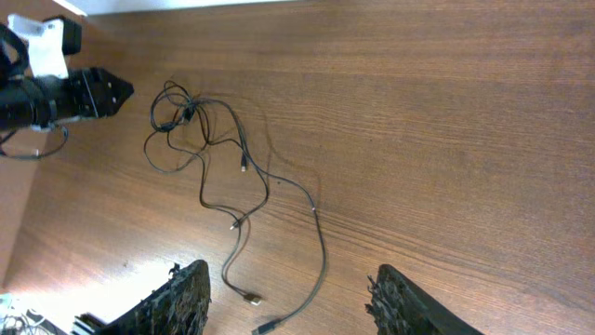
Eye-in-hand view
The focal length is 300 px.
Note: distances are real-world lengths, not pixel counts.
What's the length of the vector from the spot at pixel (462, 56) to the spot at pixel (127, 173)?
70.8 centimeters

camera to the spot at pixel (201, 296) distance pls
8.6 centimeters

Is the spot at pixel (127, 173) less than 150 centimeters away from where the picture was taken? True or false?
true

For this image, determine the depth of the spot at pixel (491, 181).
40.6 centimeters

